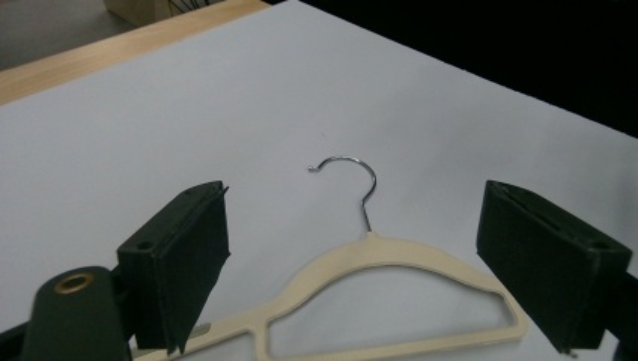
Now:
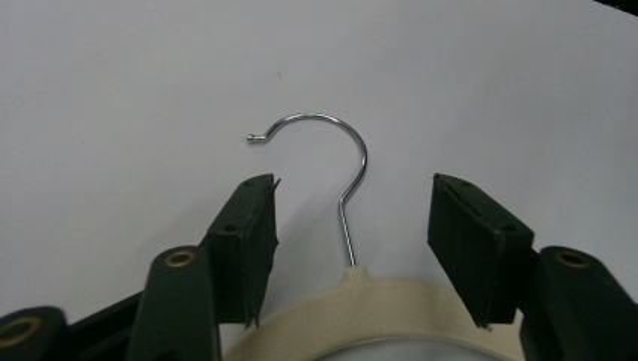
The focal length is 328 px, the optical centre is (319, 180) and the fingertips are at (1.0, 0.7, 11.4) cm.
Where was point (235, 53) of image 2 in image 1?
[296, 122]
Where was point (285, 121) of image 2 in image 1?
[330, 159]
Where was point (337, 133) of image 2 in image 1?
[358, 167]
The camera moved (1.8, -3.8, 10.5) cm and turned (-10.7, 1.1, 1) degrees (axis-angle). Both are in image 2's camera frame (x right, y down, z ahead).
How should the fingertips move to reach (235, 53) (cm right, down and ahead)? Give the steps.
In image 1: (296, 122)
Lens distortion: small
With the camera's turn undone = (296, 122) rotated by (10.7, -1.1, -1) degrees = (287, 56)
Shift in x = 287 - 235 = 52 px
Pixels from centre = 287 - 319 = -32 px
Depth = (focal length · move right - pixels from centre · move ahead) / shift = (328 · 1.8 - (-32) · 10.5) / 52 = (590.4 - (-336)) / 52 = 926.4 / 52 = 17.8 cm
Right of the camera = (x - centre x) · depth / focal length = (235 - 319) · 17.8 / 328 = -4.6 cm
Down from the camera = (y - centre y) · depth / focal length = (53 - 180) · 17.8 / 328 = -6.9 cm
Offset = (right, down, depth) - fingertips = (-4.6, -6.9, 17.8) - (1.0, 0.7, 11.4) = (-5.6, -7.6, 6.4) cm
Between the fingers? no
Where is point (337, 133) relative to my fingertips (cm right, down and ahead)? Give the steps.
In image 1: (358, 167)
Lens distortion: small
With the camera's turn undone = (358, 167) rotated by (10.7, -1.1, -1) degrees = (352, 104)
Shift in y = 104 - 133 = -29 px
Pixels from centre = 104 - 180 = -76 px
Depth = (focal length · move down - pixels from centre · move ahead) / shift = (328 · (-3.8) - (-76) · 10.5) / (-29) = (-1246.4 - (-798)) / (-29) = -448.4 / (-29) = 15.5 cm
Right of the camera = (x - centre x) · depth / focal length = (337 - 319) · 15.5 / 328 = 0.9 cm
Down from the camera = (y - centre y) · depth / focal length = (133 - 180) · 15.5 / 328 = -2.2 cm
Offset = (right, down, depth) - fingertips = (0.9, -2.2, 15.5) - (1.0, 0.7, 11.4) = (-0.1, -2.9, 4.1) cm
Between the fingers? no
